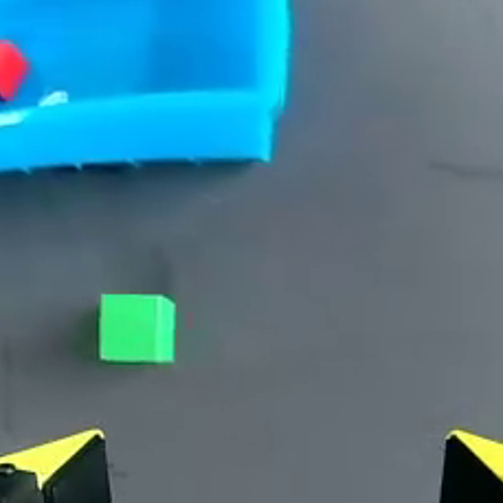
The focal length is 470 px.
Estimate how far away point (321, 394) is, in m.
0.226
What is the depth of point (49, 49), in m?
0.250
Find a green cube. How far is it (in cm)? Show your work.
Location: (137, 321)
Opposite edges: (137, 295), (137, 361)
Size in the image = 361 - 295 = 66 px
True size ≈ 3.0 cm
Depth = focal length · true size / size in the image = 470 · 3.0 / 66 = 21.4 cm
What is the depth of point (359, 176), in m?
0.245
